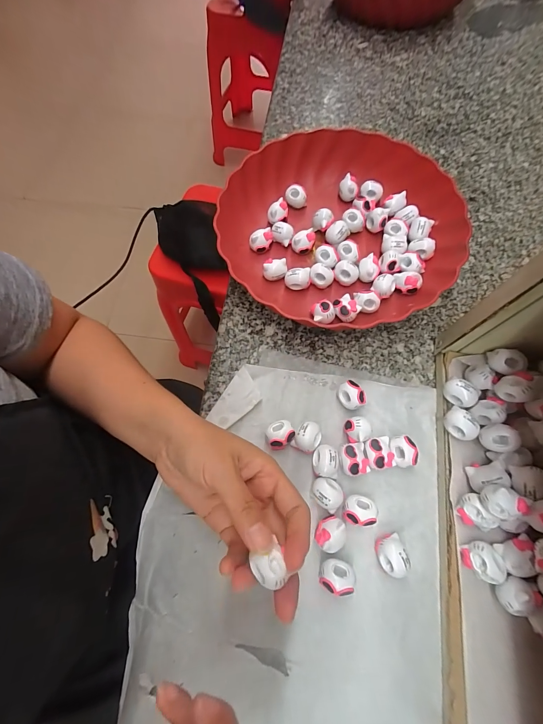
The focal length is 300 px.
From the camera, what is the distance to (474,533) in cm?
22.0

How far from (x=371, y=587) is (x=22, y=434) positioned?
271 millimetres

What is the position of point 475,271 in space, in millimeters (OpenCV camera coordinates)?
(223, -99, 325)

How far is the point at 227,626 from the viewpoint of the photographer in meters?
0.216

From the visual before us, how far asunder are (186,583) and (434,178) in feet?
1.456

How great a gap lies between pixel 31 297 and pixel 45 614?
8.75 inches

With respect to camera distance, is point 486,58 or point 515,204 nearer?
point 515,204

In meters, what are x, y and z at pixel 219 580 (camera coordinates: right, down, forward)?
(-0.039, 0.166, 0.226)

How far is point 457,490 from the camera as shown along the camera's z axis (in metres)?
0.231

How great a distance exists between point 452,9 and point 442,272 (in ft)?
1.820

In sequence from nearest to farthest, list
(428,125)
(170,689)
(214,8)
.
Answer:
1. (170,689)
2. (428,125)
3. (214,8)

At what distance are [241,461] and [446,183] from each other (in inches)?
13.41

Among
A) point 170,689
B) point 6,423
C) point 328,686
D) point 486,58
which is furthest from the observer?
point 486,58

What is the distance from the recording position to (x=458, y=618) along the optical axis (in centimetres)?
20.5

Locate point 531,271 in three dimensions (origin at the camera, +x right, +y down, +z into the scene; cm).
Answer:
(15.6, -5.4, 17.8)

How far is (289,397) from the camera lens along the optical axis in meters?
0.279

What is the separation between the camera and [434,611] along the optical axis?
0.219 metres

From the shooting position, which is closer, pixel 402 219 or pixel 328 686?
pixel 328 686

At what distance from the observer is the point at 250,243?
1.063ft

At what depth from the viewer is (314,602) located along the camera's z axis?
222 millimetres

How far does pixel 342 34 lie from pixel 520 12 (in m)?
0.304

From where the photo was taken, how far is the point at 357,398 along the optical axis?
257 mm

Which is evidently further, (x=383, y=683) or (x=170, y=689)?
(x=383, y=683)
